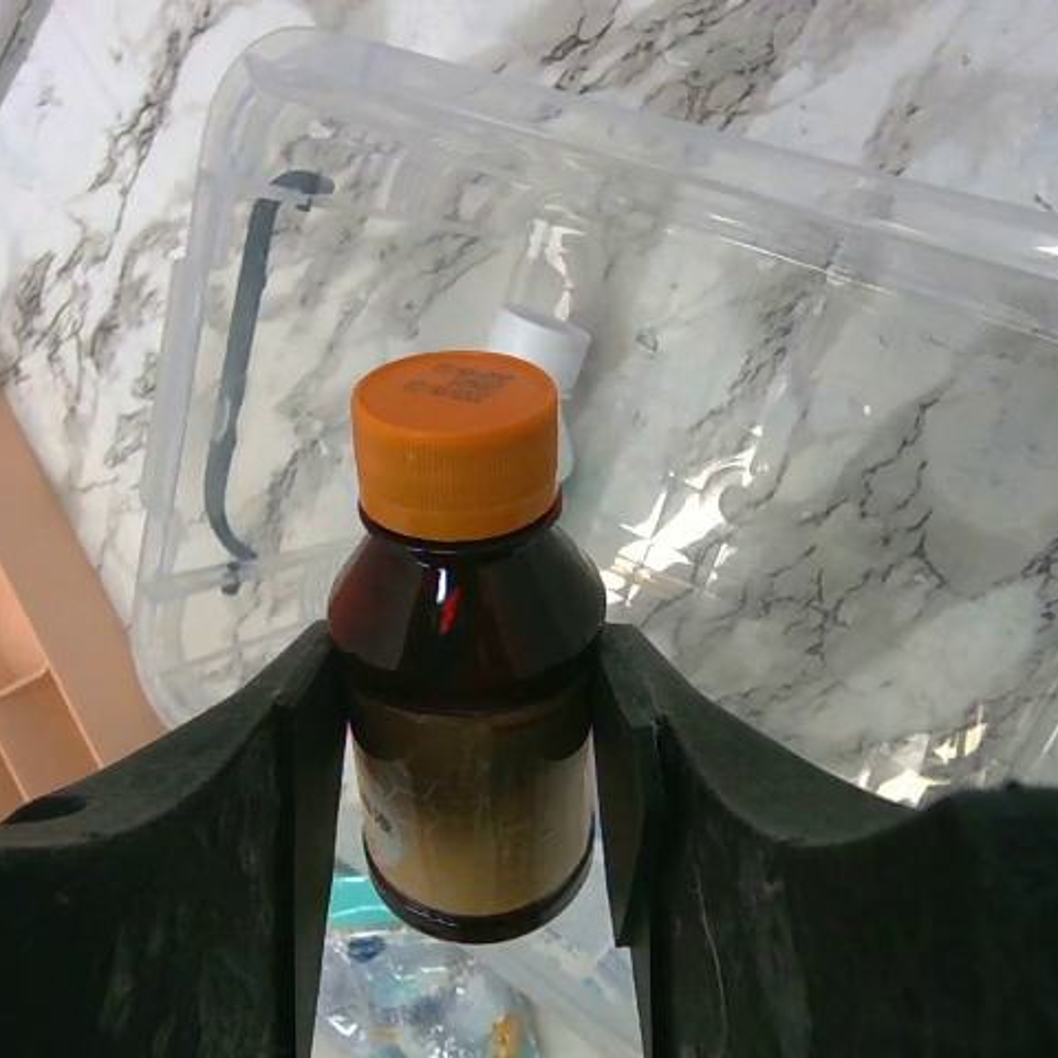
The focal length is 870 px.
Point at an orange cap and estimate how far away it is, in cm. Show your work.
Pixel: (452, 428)
Opposite edges: (355, 446), (556, 446)
Span in the image = 556 - 355 = 201 px
Physical span: about 2.7 cm
Depth = focal length * physical span / span in the image = 870 * 2.7 / 201 = 11.7 cm
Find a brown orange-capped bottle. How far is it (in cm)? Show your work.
Pixel: (468, 607)
Opposite edges: (334, 639), (591, 654)
Span in the image = sqrt((591 - 334)^2 + (654 - 639)^2) = 257 px
Physical span: about 3.8 cm
Depth = focal length * physical span / span in the image = 870 * 3.8 / 257 = 12.9 cm
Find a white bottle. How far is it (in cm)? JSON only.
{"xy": [532, 336], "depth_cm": 24.4}
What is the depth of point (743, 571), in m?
0.264
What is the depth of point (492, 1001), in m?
0.329
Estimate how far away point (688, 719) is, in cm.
9.8
